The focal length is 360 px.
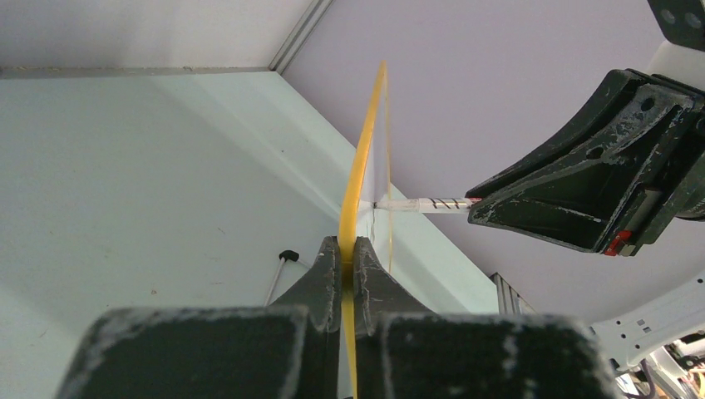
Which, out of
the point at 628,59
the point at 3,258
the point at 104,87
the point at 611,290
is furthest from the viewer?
the point at 611,290

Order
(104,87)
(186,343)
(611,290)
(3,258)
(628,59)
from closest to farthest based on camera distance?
(186,343) < (3,258) < (104,87) < (628,59) < (611,290)

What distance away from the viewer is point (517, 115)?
73.6 centimetres

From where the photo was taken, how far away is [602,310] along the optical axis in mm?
834

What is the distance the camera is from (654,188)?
0.664 ft

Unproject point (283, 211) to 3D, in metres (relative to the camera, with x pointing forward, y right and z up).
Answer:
(0.479, -0.096, -0.016)

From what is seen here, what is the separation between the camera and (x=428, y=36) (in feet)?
2.399

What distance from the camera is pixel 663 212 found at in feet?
0.665

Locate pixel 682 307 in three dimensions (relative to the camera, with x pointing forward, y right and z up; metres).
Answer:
(0.462, 0.426, -0.140)

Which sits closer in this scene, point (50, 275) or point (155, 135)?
point (50, 275)

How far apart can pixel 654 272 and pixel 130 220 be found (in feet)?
3.219

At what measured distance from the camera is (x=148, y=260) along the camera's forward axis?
0.310 m

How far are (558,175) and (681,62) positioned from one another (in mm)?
86

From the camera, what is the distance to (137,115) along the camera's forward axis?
42.3 cm

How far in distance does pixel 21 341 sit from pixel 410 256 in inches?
20.40

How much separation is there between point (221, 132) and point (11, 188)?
261 millimetres

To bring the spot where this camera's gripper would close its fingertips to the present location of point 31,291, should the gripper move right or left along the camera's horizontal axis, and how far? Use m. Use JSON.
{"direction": "left", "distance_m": 0.218}

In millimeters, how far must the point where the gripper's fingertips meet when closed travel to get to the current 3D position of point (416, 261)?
510

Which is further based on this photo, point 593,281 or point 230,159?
point 593,281

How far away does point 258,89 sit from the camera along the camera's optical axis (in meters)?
0.689

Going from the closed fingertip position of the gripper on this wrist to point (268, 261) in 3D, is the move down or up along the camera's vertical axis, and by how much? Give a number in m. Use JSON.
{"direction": "down", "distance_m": 0.050}

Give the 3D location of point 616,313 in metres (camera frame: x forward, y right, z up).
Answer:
(0.827, 0.610, -0.266)

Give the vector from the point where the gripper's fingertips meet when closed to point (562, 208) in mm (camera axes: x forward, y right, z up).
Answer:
(78, 134, 14)

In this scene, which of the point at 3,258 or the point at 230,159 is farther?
the point at 230,159

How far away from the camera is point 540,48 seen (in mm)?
686

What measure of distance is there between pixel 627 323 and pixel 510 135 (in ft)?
1.333

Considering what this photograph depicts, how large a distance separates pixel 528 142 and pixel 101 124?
0.731 metres
